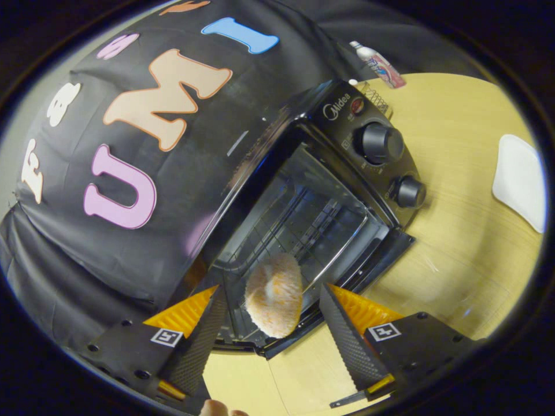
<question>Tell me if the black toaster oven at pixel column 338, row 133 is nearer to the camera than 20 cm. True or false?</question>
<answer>true</answer>
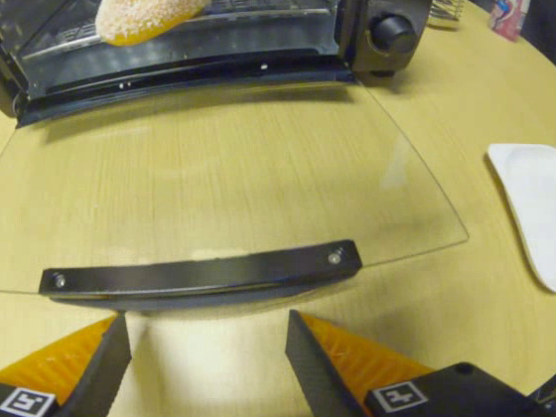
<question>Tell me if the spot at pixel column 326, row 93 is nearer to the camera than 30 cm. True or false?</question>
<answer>true</answer>
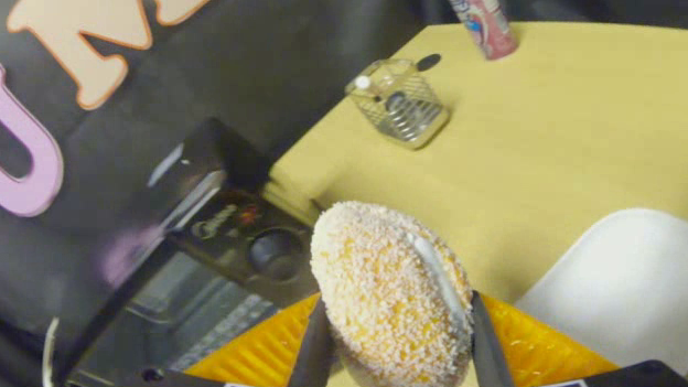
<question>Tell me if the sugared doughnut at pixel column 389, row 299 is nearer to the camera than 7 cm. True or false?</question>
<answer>false</answer>
